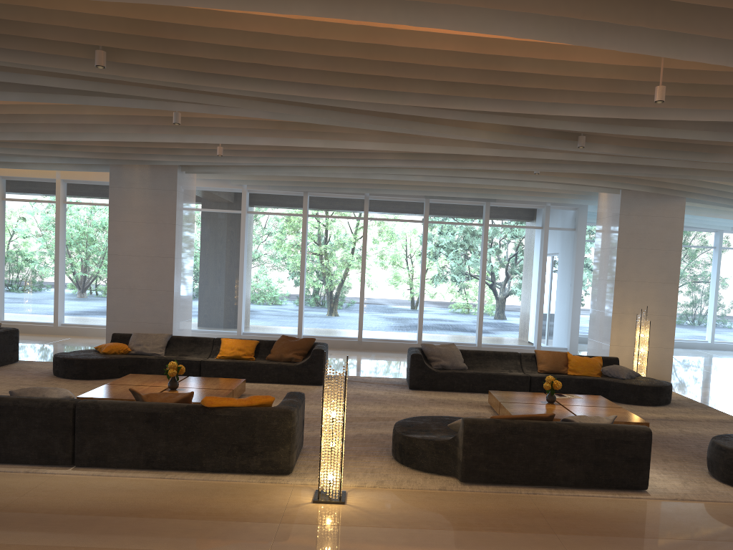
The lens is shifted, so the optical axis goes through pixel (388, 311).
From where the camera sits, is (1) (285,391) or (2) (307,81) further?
(1) (285,391)

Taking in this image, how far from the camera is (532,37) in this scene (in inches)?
174

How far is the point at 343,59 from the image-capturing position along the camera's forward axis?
5906 mm

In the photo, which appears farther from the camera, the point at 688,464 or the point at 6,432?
the point at 688,464

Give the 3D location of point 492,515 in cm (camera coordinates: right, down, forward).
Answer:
(81, 158, 490)

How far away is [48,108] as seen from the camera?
8722mm

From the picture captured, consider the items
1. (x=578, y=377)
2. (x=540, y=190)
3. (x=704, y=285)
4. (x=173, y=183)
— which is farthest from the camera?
(x=704, y=285)

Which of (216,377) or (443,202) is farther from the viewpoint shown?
(443,202)

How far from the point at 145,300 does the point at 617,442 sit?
30.4 ft

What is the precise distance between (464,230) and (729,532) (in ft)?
34.4

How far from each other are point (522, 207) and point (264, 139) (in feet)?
24.7

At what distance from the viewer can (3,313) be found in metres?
14.5

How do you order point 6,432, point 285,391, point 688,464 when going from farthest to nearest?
point 285,391, point 688,464, point 6,432

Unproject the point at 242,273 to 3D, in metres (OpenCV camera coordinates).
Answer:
(-3.31, -0.85, 14.38)

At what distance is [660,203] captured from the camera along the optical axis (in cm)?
1205

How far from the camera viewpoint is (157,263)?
11.9 metres

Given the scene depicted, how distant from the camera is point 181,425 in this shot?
5.45 meters

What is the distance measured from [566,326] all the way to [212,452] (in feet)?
36.1

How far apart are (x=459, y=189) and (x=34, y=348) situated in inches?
357

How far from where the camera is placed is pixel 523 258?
1473 centimetres

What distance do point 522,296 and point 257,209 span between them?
6.43 m

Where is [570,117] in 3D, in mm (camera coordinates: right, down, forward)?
(1999, -2133, 6987)

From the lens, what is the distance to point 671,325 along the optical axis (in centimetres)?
1221
